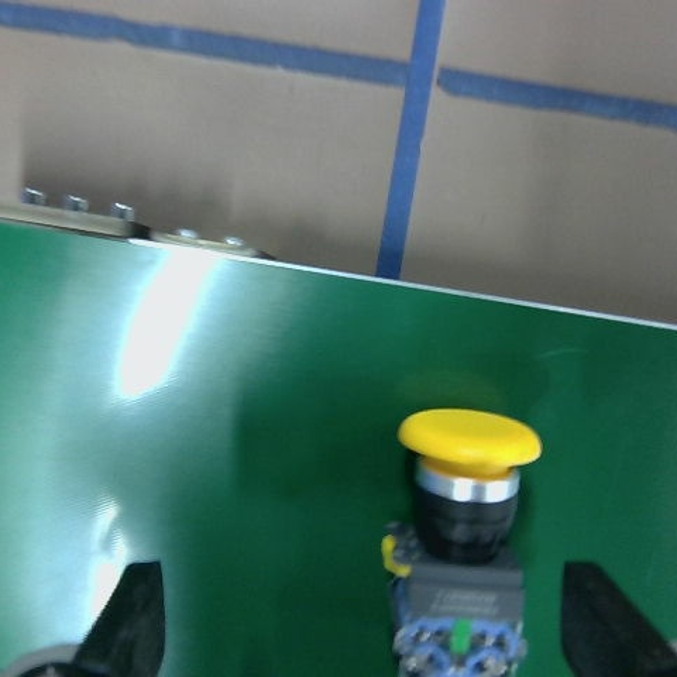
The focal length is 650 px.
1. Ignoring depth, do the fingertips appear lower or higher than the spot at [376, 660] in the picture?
higher
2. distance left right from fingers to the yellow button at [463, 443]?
3.1 centimetres right
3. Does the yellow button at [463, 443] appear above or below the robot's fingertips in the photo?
above
